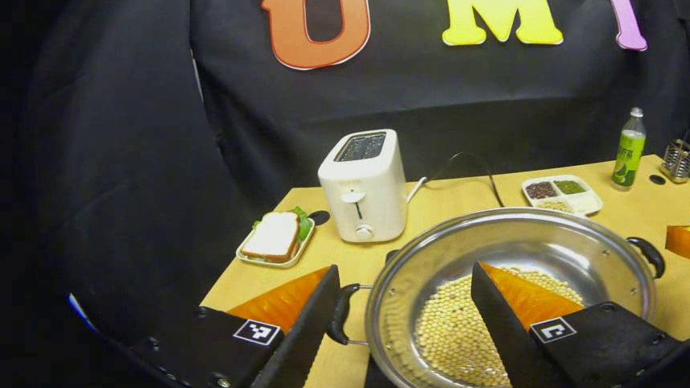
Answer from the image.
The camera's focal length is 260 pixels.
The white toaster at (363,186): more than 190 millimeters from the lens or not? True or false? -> true
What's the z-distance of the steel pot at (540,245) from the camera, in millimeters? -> Close to 236 millimeters.
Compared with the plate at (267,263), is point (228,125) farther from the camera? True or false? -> true
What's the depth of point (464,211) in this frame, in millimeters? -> It's roughly 461 millimeters from the lens.
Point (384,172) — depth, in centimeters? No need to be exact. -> Roughly 38 centimeters.
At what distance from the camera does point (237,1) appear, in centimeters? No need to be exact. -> About 50 centimeters.
